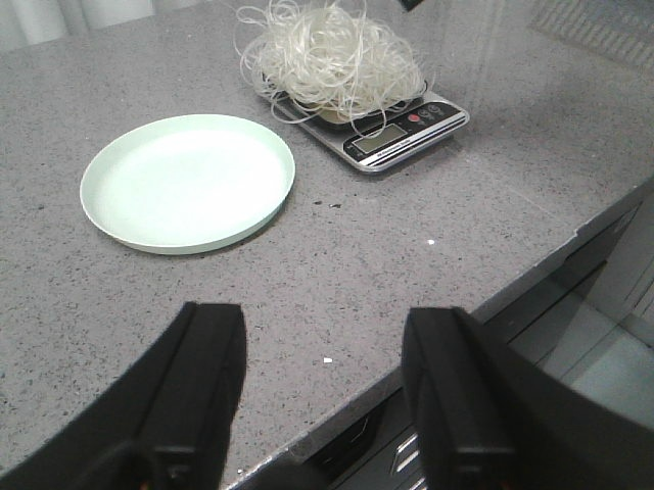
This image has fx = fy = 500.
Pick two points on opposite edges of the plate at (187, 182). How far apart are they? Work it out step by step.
Actual size ≈ 17.8 cm
Edges: (79, 200), (294, 170)
Size in the image = √((294 - 79)² + (200 - 170)²) = 217 px
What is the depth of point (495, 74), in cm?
61.9
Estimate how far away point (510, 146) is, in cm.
50.9
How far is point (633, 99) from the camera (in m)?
0.58
